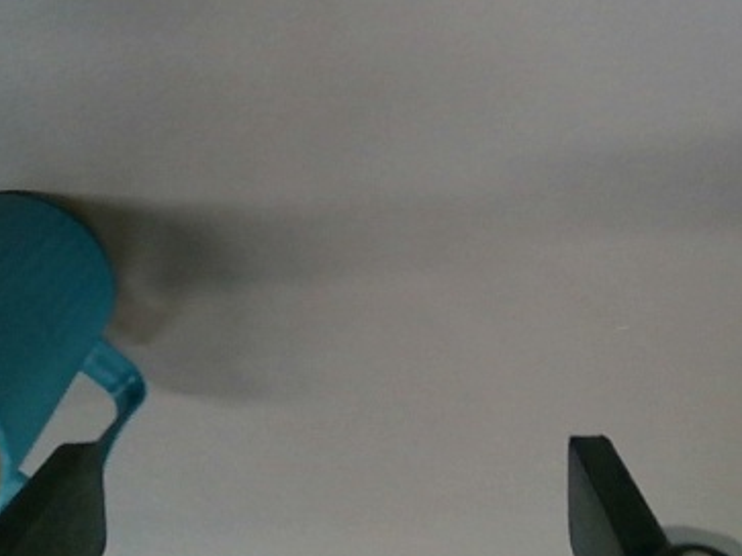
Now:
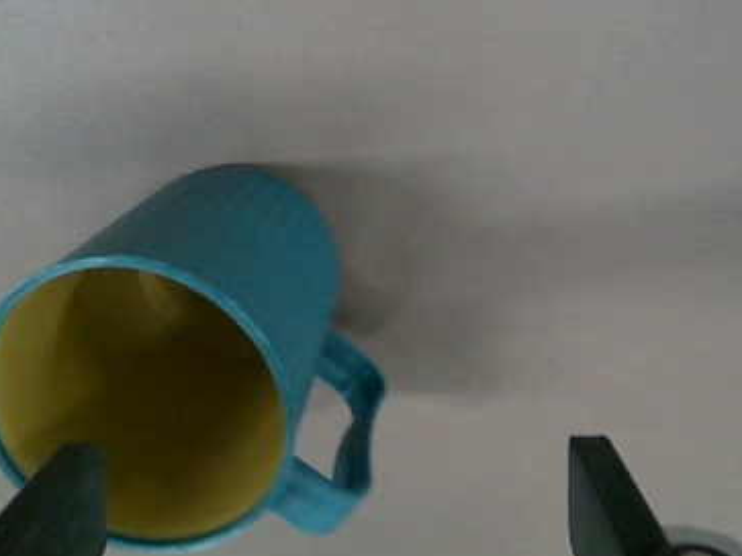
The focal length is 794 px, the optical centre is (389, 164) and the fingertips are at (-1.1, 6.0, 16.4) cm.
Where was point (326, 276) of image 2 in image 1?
[91, 305]
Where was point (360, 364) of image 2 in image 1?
[127, 372]
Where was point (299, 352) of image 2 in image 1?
[27, 396]
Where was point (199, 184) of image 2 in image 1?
out of view
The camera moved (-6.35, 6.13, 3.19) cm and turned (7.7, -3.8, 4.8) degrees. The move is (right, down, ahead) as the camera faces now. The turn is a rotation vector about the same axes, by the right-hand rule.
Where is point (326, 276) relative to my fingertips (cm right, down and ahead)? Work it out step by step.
Same point in image 1: (91, 305)
Lens distortion: small
Corrected for the turn = (91, 305) rotated by (-7.7, 3.8, -4.8) degrees = (158, 437)
Disparity in x = 158 − 326 = -168 px
Pixels from centre = 158 − 389 = -231 px
Depth = (focal length × move right − pixels from centre × move ahead) ÷ disparity = (794 × (-6.35) − (-231) × 3.19) ÷ (-168) = (-5041.9 − (-736.89)) ÷ (-168) = -4305.01 ÷ (-168) = 25.6 cm
Right of the camera = (x − centre x) × depth ÷ focal length = (326 − 389) × 25.6 ÷ 794 = -2.0 cm
Down from the camera = (y − centre y) × depth ÷ focal length = (276 − 164) × 25.6 ÷ 794 = 3.6 cm
From the fingertips = (right, down, depth) − fingertips = (-2.0, 3.6, 25.6) − (-1.1, 6.0, 16.4) = (-0.9, -2.4, 9.2) cm
Would closing now pinch that exact spot? no
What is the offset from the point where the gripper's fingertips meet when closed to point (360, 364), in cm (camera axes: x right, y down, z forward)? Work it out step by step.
Same point in image 1: (127, 372)
Lens distortion: small
Corrected for the turn = (127, 372) rotated by (-7.7, 3.8, -4.8) degrees = (197, 506)
Disparity in x = 197 − 360 = -163 px
Pixels from centre = 197 − 389 = -192 px
Depth = (focal length × move right − pixels from centre × move ahead) ÷ disparity = (794 × (-6.35) − (-192) × 3.19) ÷ (-163) = (-5041.9 − (-612.48)) ÷ (-163) = -4429.42 ÷ (-163) = 27.2 cm
Right of the camera = (x − centre x) × depth ÷ focal length = (360 − 389) × 27.2 ÷ 794 = -1.0 cm
Down from the camera = (y − centre y) × depth ÷ focal length = (364 − 164) × 27.2 ÷ 794 = 6.9 cm
From the fingertips = (right, down, depth) − fingertips = (-1.0, 6.9, 27.2) − (-1.1, 6.0, 16.4) = (0.1, 0.9, 10.8) cm
Would closing now pinch that exact spot? no
